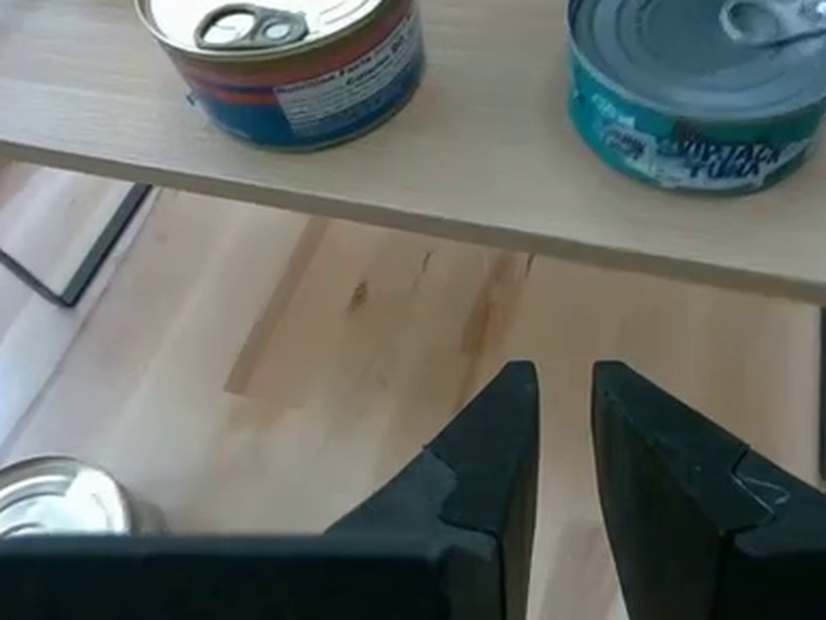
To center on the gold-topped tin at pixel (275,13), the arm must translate left.
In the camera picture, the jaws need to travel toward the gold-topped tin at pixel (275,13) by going up.
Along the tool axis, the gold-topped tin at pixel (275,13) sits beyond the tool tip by 0.118 metres.
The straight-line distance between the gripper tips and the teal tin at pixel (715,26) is 0.139 metres.
